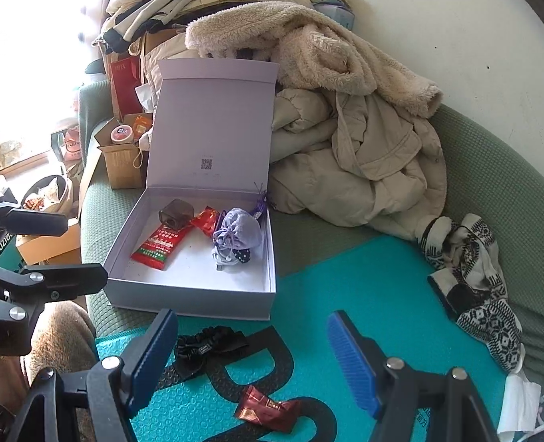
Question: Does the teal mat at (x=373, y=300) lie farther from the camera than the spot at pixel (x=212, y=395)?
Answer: Yes.

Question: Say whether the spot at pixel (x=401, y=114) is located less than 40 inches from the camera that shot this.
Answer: Yes.

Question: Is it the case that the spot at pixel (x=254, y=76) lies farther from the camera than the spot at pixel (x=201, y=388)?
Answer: Yes.

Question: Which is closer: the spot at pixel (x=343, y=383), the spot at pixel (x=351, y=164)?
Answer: The spot at pixel (x=343, y=383).

